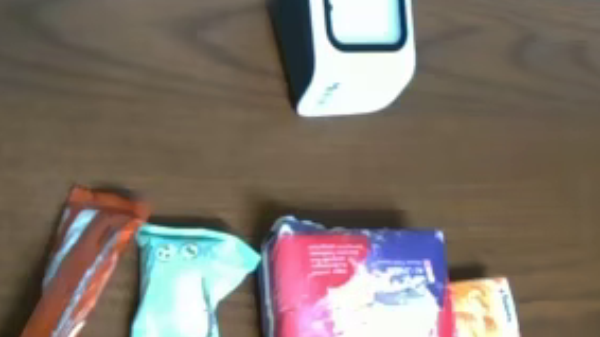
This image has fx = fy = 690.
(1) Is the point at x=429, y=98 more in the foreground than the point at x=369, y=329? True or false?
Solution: False
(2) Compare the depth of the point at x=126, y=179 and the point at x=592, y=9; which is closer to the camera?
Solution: point at x=126, y=179
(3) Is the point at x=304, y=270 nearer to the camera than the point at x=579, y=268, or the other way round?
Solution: point at x=304, y=270
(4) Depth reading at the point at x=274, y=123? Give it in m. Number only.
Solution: 0.525
